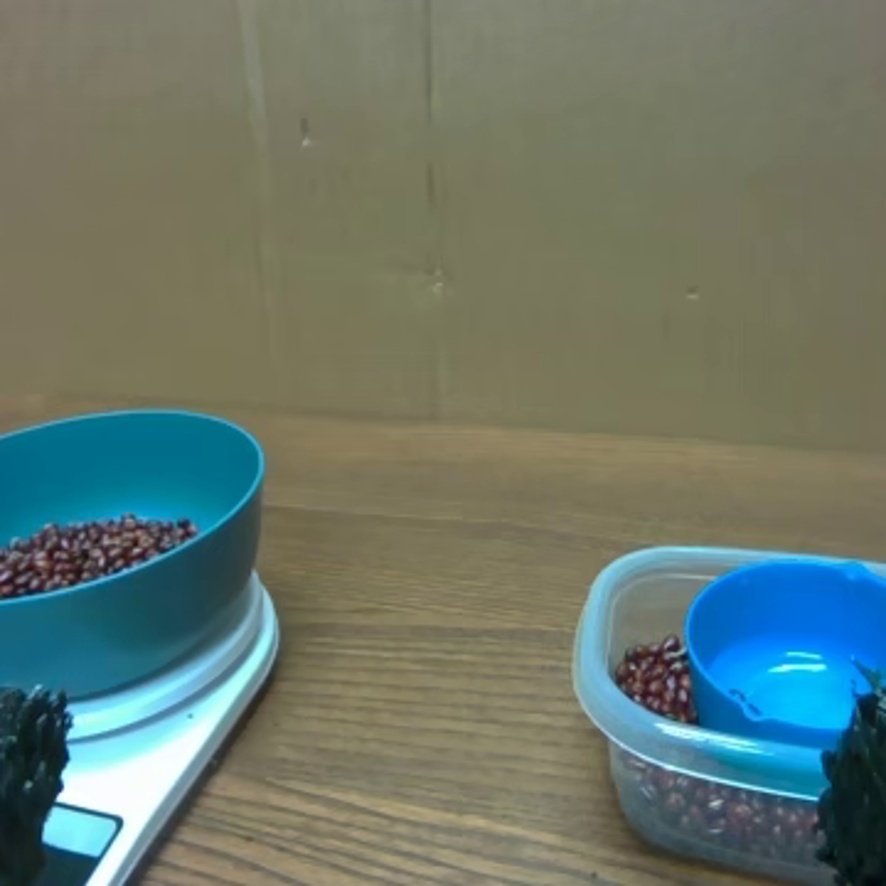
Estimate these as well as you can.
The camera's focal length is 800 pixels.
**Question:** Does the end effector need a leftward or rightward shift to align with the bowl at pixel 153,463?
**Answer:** left

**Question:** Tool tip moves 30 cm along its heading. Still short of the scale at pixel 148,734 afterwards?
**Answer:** no

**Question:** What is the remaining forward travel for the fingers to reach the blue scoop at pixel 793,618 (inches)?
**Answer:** 7.7 in

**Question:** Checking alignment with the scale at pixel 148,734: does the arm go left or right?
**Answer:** left

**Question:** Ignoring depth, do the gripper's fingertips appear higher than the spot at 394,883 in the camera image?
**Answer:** yes

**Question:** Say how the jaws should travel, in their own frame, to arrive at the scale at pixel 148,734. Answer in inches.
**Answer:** left 4.9 in, down 6.7 in and forward 6.6 in

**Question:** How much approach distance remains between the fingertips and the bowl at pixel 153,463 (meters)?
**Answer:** 0.303 m

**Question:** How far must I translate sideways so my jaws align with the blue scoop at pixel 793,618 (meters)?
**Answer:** right 0.137 m

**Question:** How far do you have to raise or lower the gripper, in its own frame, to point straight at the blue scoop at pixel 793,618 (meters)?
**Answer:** down 0.132 m

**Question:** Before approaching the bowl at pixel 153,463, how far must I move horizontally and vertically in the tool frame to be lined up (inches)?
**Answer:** left 6.3 in and down 4.5 in

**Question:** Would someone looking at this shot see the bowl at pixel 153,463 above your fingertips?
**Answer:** yes

